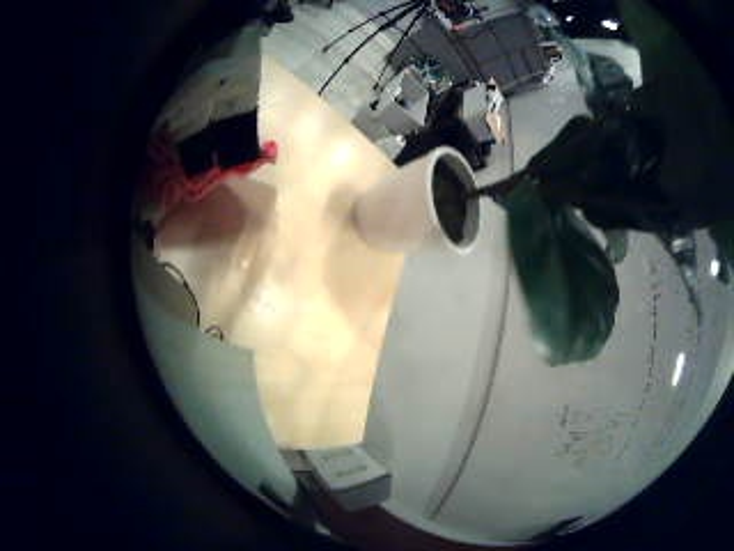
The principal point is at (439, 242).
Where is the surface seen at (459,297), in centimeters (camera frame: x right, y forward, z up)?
(9.1, 78.7, -25.8)

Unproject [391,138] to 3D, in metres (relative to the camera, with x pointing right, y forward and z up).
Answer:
(-0.280, 0.861, 0.586)

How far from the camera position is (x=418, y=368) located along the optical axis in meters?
0.737

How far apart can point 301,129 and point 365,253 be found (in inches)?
11.76

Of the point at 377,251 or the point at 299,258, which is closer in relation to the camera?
the point at 299,258

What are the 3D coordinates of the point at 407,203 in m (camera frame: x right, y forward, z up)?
(-0.048, 0.243, 0.057)

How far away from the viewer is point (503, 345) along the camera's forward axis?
60.2cm

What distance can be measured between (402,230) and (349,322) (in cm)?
23.5

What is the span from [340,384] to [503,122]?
1585 millimetres

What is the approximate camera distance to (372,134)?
1081 millimetres

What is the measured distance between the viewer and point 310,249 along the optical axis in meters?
0.268

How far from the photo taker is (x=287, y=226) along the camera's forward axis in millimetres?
235

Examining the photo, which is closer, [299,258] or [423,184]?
[423,184]

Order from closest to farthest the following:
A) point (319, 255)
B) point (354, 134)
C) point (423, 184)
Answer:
point (423, 184)
point (319, 255)
point (354, 134)

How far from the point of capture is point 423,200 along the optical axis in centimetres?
22.7

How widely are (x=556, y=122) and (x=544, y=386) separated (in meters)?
1.474

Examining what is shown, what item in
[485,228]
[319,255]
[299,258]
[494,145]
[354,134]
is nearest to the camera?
[299,258]

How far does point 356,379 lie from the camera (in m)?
0.301

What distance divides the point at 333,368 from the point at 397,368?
67.5 cm

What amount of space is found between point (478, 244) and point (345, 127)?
72.2 cm

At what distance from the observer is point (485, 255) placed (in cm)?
80.3

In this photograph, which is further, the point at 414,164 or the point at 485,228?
the point at 485,228

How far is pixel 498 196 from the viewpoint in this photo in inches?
8.93
